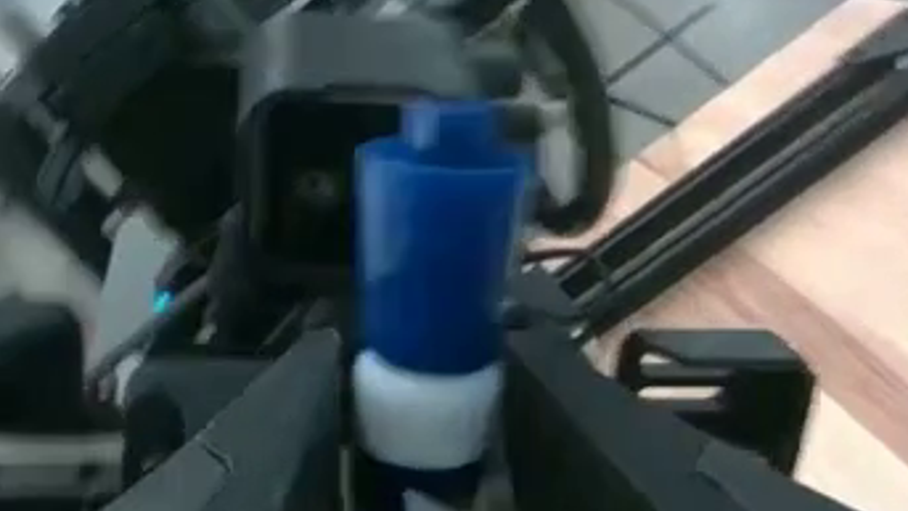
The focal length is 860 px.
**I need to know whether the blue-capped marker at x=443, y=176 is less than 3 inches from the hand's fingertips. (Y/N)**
Y.

